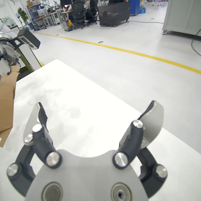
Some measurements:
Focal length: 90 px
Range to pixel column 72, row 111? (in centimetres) 37.8 centimetres.
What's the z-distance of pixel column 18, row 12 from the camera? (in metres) 2.524 metres.
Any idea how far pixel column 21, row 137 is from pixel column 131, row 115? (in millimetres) 442 millimetres.
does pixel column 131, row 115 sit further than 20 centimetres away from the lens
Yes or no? Yes.
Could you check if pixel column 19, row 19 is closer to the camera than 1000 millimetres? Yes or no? No.
